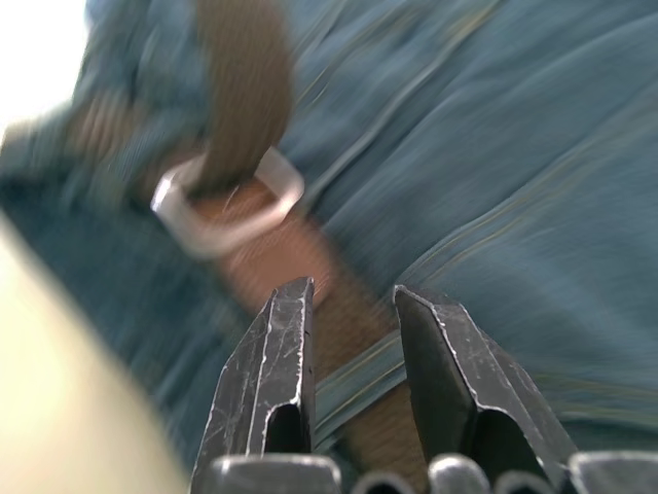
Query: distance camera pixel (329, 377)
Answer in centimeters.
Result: 12.5 centimeters from the camera.
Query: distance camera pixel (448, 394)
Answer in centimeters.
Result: About 6.5 centimeters from the camera.
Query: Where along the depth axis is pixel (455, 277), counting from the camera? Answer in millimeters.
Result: The camera is 142 millimeters from pixel (455, 277).
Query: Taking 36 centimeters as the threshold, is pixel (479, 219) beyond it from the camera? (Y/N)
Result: N.
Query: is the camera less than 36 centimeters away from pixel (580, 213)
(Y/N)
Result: Y.
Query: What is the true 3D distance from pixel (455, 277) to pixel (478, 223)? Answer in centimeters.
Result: Close to 2.6 centimeters.
